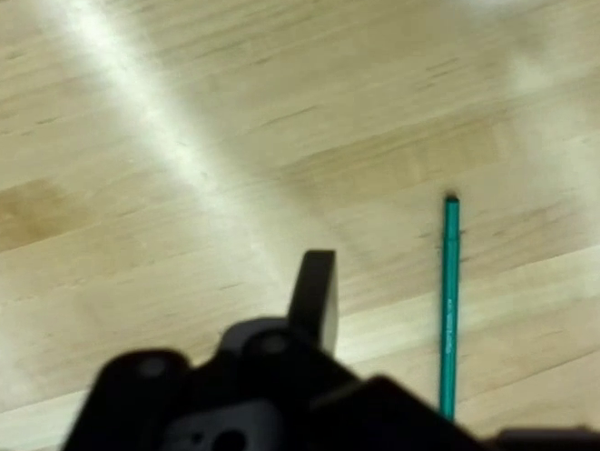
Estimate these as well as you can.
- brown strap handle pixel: no brown strap handle in view
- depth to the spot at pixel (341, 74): 0.263 m
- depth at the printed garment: no printed garment in view
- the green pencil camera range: 0.294 m
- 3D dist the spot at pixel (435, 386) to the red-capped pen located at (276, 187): red-capped pen not found
